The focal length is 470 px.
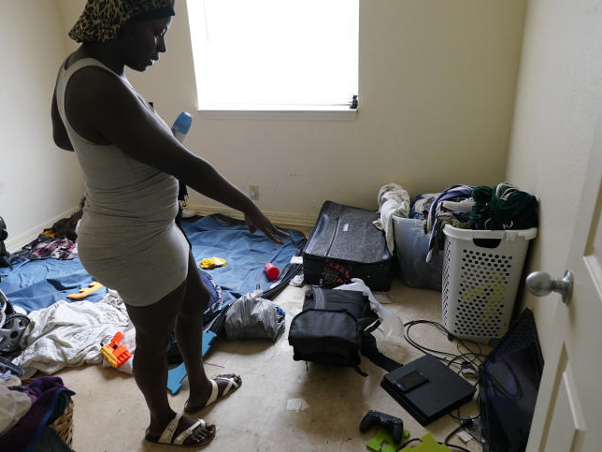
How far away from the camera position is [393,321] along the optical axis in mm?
2205

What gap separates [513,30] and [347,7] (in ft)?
3.05

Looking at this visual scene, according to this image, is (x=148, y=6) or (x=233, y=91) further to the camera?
(x=233, y=91)

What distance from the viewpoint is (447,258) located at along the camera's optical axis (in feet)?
7.03

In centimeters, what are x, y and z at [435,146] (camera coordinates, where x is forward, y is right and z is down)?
(296, 80, -48)

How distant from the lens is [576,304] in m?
0.81

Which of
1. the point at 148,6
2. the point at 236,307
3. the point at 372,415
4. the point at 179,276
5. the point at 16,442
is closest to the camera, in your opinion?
the point at 16,442

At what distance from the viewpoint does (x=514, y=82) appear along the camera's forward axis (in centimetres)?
272

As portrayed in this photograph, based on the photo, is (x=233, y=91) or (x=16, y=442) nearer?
(x=16, y=442)

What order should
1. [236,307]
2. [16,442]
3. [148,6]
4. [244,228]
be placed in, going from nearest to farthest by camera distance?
[16,442]
[148,6]
[236,307]
[244,228]

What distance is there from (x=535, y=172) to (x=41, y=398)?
193 cm

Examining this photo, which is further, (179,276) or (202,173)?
(179,276)

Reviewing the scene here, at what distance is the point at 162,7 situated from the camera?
3.71 ft

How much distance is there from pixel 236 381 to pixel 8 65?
265cm

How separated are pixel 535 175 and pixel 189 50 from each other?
227 cm

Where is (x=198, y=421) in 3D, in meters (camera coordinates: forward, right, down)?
(1.63, -0.37, 0.70)

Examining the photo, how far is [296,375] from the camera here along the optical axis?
6.38ft

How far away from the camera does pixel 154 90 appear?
3327 mm

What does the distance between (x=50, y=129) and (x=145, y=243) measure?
8.64 feet

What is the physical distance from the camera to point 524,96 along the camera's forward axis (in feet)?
7.92

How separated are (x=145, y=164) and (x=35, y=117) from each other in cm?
268

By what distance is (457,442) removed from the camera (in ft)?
5.38

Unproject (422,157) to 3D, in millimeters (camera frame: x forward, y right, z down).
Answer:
(3009, 733, -417)
